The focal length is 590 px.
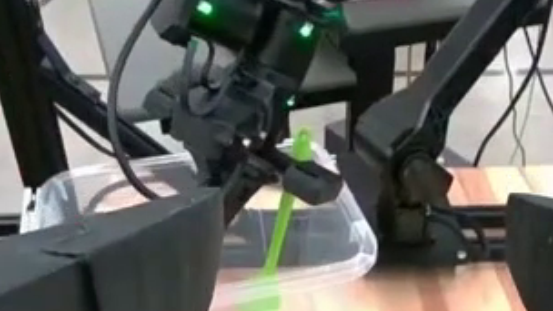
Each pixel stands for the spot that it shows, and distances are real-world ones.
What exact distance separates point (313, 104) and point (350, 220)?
454mm

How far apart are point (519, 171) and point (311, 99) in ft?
1.038

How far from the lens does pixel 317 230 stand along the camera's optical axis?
0.519 meters

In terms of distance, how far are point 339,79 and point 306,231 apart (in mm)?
419

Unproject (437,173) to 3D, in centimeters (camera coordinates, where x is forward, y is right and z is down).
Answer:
(57.8, 16.0, 1.8)

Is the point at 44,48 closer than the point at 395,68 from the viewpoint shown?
Yes

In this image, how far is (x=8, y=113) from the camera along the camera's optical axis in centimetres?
54.1

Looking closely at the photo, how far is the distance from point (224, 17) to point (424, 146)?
24.6cm

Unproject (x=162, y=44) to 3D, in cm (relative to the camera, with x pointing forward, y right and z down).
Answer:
(100.8, -19.3, -19.0)

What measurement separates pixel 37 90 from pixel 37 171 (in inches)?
3.27

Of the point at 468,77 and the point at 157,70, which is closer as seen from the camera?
the point at 468,77

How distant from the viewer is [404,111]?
1.856ft

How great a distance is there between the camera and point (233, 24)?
427mm

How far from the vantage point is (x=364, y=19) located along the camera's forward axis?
2.880 ft

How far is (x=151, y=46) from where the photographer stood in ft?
3.293

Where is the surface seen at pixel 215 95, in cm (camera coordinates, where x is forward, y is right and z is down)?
(43.9, -4.4, -4.5)

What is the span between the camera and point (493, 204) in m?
0.689

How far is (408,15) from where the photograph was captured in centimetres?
88.3

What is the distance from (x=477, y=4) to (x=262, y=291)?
0.342 meters

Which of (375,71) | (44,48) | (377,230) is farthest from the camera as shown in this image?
(375,71)

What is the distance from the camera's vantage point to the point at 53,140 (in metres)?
0.563

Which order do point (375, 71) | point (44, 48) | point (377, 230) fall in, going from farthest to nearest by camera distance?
1. point (375, 71)
2. point (377, 230)
3. point (44, 48)
